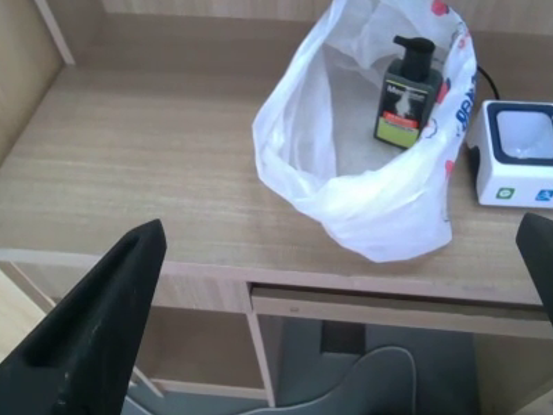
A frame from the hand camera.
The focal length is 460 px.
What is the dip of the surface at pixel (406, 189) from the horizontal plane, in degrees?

43

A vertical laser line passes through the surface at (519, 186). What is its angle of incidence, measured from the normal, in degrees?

82

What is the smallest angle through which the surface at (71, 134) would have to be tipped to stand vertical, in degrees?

90

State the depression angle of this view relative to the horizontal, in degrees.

51

